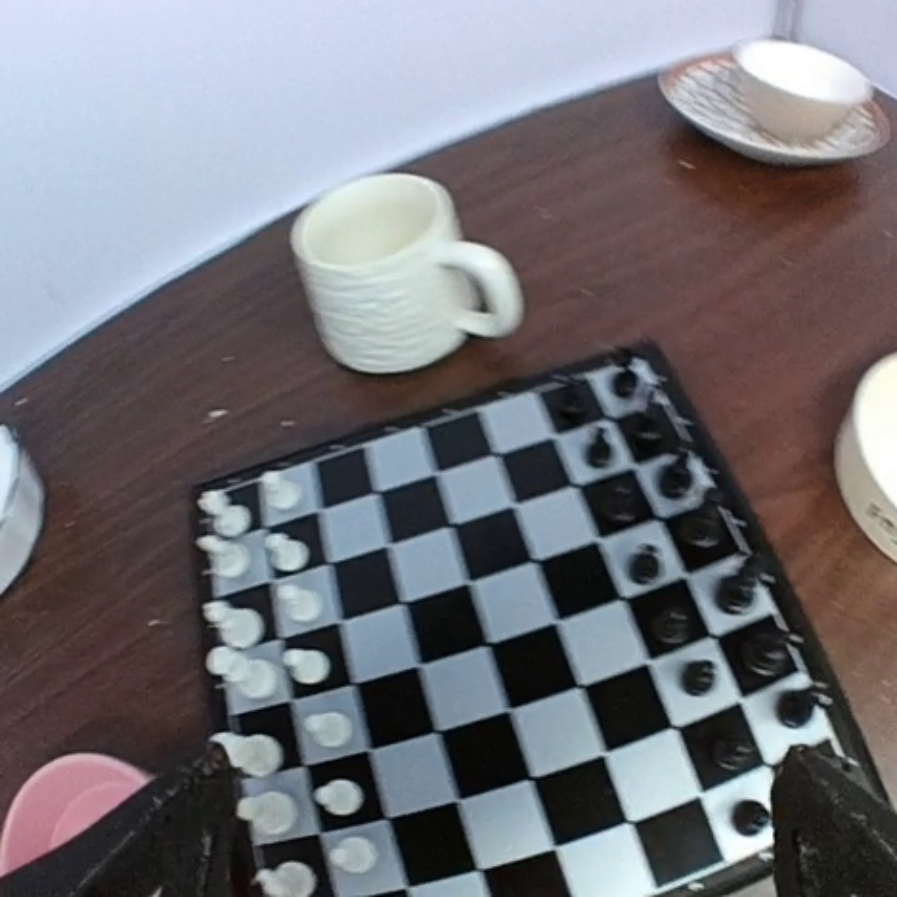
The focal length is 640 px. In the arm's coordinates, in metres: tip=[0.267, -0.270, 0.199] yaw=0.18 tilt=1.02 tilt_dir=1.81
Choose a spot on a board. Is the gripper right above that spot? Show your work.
Board: pixel (530, 752)
Where the gripper would land: (548, 819)
Offset right in the image ≈ -0.007 m
Offset up in the image ≈ 0.029 m
Image right, in the arm's axes = (cos(yaw), sin(yaw)) = (cos(0.18), sin(0.18)) = (0.984, 0.179)
Image up, in the arm's axes = (-sin(yaw), cos(yaw)) = (-0.179, 0.984)
Move = offset right · image right + offset up · image up = -0.007 · (0.984, 0.179) + 0.029 · (-0.179, 0.984) = (-0.012, 0.027) m
New position = tip + move = (0.267, -0.270) + (-0.012, 0.027) = (0.255, -0.243) m
Distance to move = √((-0.012)² + 0.027²) = 0.030 m
Lined up (within 0.02 m)? 0.030 ≥ 0.02, so no
